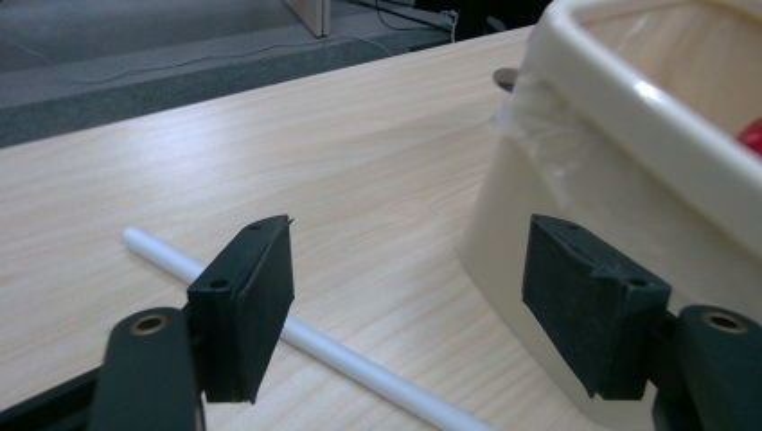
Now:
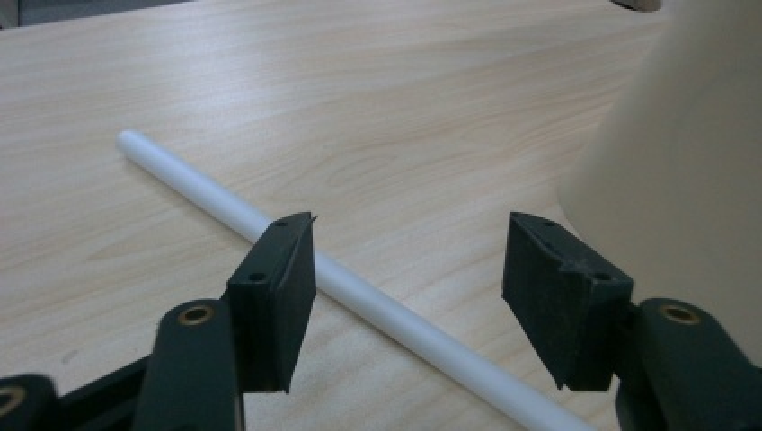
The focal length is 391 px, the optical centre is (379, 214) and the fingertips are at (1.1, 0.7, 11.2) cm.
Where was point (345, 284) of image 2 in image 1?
[301, 332]
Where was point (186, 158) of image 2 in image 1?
[175, 245]
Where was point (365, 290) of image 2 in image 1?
[315, 335]
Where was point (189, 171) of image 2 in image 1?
[178, 255]
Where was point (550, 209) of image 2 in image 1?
[452, 262]
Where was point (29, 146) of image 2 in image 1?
[50, 245]
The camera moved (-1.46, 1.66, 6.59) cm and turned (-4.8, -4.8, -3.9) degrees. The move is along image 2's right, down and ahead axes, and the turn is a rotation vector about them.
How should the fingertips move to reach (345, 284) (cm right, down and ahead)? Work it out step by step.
Match in image 1: (301, 332)
Lens distortion: small
Without the rotation = (301, 332) rotated by (4.8, 4.8, 3.9) degrees = (329, 291)
Shift in x = 329 − 345 = -16 px
Pixels from centre = 329 − 379 = -50 px
Depth = (focal length × move right − pixels from centre × move ahead) ÷ shift = (391 × (-1.46) − (-50) × 6.59) ÷ (-16) = (-570.86 − (-329.5)) ÷ (-16) = -241.36 ÷ (-16) = 15.1 cm
Right of the camera = (x − centre x) × depth ÷ focal length = (345 − 379) × 15.1 ÷ 391 = -1.3 cm
Down from the camera = (y − centre y) × depth ÷ focal length = (284 − 214) × 15.1 ÷ 391 = 2.7 cm
From the fingertips = (right, down, depth) − fingertips = (-1.3, 2.7, 15.1) − (1.1, 0.7, 11.2) = (-2.4, 2.0, 3.9) cm
If I closed now, would that point be between the fingertips? no
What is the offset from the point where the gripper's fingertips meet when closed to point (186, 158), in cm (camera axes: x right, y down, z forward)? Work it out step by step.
Match in image 1: (175, 245)
Lens distortion: small
Without the rotation = (175, 245) rotated by (4.8, 4.8, 3.9) degrees = (215, 199)
Shift in y = 199 − 158 = 41 px
Pixels from centre = 199 − 214 = -15 px
Depth = (focal length × move down − pixels from centre × move ahead) ÷ shift = (391 × 1.66 − (-15) × 6.59) ÷ 41 = (649.06 − (-98.85)) ÷ 41 = 747.91 ÷ 41 = 18.2 cm
Right of the camera = (x − centre x) × depth ÷ focal length = (186 − 379) × 18.2 ÷ 391 = -9.0 cm
Down from the camera = (y − centre y) × depth ÷ focal length = (158 − 214) × 18.2 ÷ 391 = -2.6 cm
From the fingertips = (right, down, depth) − fingertips = (-9.0, -2.6, 18.2) − (1.1, 0.7, 11.2) = (-10.1, -3.3, 7.0) cm
If I closed now, would that point be between the fingertips? no
